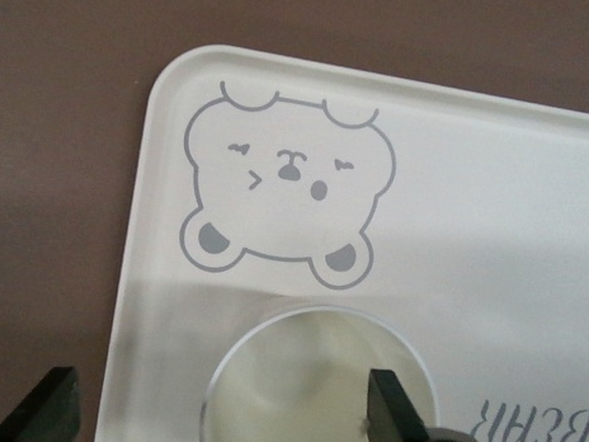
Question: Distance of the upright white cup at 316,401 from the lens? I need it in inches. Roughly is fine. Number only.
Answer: 9

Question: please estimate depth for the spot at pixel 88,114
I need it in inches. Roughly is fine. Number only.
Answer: 9

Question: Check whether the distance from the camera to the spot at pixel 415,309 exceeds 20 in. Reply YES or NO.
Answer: NO.

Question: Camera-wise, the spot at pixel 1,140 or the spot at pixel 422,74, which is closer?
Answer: spot at pixel 1,140

